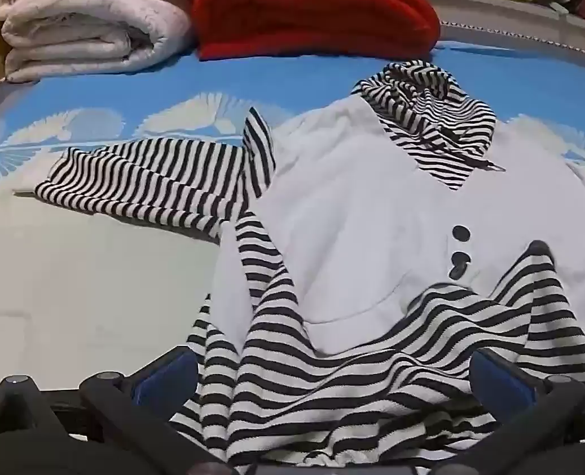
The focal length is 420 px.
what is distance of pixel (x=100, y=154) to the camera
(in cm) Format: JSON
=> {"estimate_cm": 55.5}
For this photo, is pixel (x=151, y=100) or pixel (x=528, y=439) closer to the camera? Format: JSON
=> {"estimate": "pixel (x=528, y=439)"}
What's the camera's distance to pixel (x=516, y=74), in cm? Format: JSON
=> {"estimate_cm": 90.6}
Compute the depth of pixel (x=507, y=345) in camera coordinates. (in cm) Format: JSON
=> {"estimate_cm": 26.8}
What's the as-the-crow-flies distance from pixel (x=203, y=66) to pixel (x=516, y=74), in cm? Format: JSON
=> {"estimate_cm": 76.8}
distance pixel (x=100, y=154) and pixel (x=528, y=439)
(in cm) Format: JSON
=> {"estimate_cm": 60.9}
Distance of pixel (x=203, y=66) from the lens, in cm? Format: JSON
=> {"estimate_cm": 88.7}
